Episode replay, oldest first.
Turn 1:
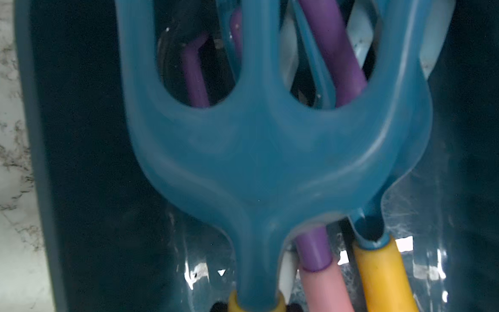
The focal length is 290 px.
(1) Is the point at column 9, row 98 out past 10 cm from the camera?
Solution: Yes
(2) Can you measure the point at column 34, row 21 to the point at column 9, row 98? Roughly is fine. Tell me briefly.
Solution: Roughly 10 cm.
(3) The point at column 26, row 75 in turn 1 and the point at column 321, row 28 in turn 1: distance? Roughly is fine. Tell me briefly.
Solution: ~9 cm
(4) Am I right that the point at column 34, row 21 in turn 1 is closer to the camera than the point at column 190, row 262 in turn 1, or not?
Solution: Yes
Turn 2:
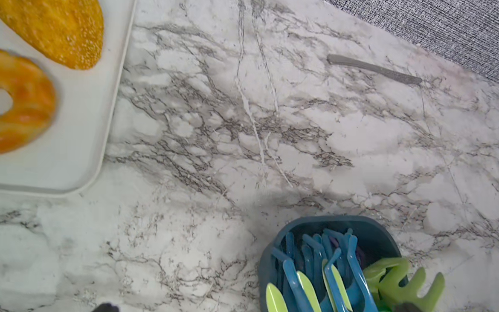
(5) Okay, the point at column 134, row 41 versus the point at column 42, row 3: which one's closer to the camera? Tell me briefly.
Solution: The point at column 42, row 3 is nearer.
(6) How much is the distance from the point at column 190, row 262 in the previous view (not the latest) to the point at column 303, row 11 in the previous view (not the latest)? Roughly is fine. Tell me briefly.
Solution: About 12 cm apart.
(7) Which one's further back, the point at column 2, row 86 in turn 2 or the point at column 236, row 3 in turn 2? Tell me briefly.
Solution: The point at column 236, row 3 in turn 2.
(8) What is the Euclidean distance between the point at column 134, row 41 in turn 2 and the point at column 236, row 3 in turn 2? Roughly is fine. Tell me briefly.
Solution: About 18 cm, straight-line.
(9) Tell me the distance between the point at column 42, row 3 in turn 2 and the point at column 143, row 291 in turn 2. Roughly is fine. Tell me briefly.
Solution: Just about 29 cm.
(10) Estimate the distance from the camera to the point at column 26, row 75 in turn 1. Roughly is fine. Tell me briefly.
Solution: Estimated at 8 cm.
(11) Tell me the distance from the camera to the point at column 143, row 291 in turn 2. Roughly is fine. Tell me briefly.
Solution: It's roughly 28 cm from the lens.
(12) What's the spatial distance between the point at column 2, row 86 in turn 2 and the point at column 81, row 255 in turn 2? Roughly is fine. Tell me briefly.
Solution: roughly 18 cm
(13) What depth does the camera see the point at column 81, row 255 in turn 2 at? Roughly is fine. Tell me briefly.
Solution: I'd say 27 cm.
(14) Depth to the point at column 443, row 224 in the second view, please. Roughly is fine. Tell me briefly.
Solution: Estimated at 45 cm.
